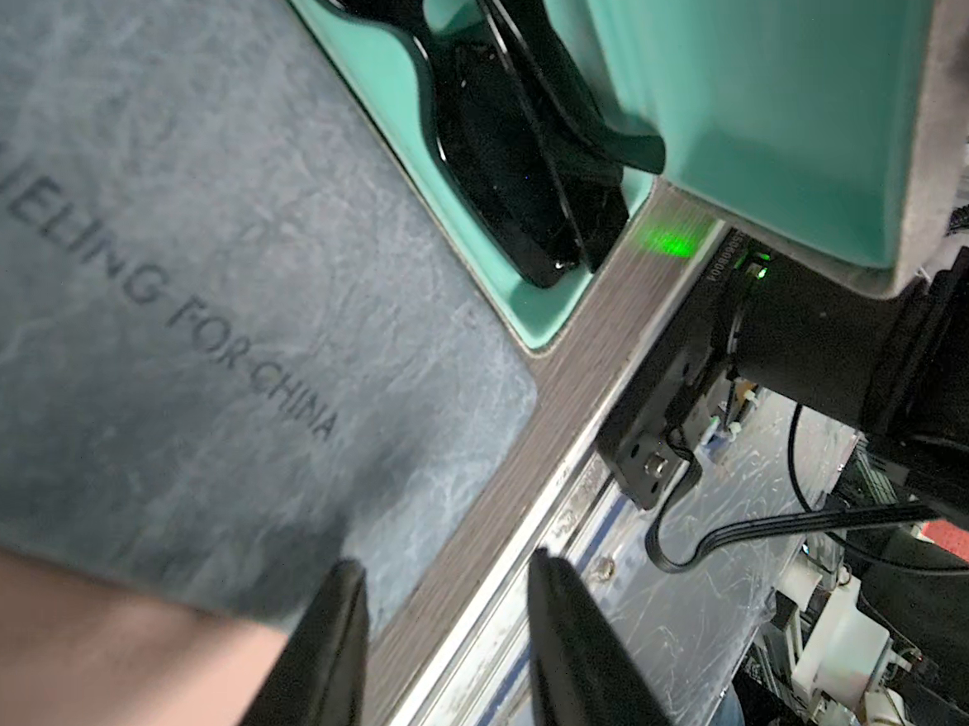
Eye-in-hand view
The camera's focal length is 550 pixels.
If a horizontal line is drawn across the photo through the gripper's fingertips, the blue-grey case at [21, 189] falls above it.
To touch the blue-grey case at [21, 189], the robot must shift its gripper 4.0 centimeters to the left, 7.2 centimeters up and 1.2 centimeters back.
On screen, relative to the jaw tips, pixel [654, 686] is lower.
